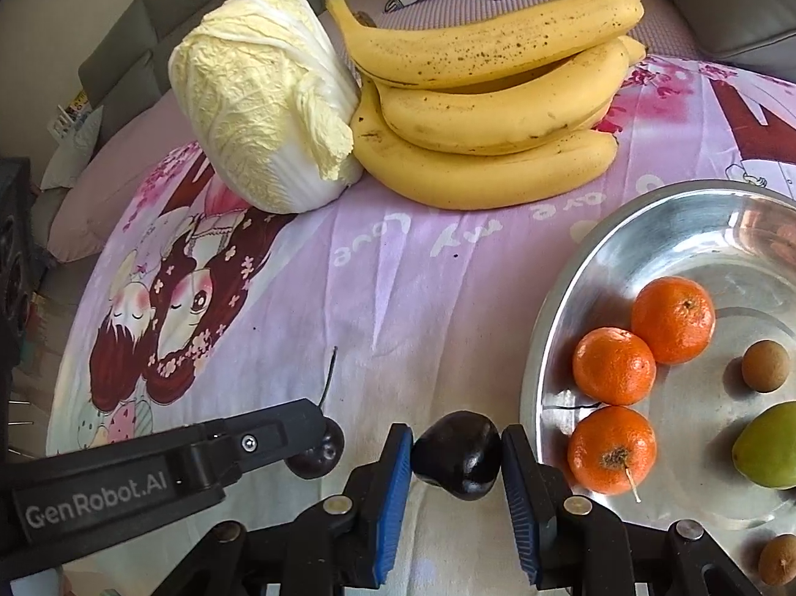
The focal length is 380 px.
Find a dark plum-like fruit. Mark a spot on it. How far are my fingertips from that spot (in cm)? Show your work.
Where the fingertips would meet: at (455, 438), depth ~ 12.9 cm
Dark plum-like fruit: at (457, 455), depth ~ 11.2 cm
Forward = object depth - fingertip depth = 11.2 - 12.9 = -1.7 cm
Right of the fingertips ~ 0.0 cm
Down from the fingertips ~ 0.1 cm
Distance = sqrt(forward**2 + right**2 + down**2) = sqrt((-1.7)**2 + 0.0**2 + 0.1**2) = 1.7 cm
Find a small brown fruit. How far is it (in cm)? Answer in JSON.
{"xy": [766, 358], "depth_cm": 13.3}
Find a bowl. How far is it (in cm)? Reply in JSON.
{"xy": [678, 236], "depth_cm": 17.7}
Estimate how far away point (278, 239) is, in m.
0.273
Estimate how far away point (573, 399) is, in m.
0.164
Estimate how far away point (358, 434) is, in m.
0.197
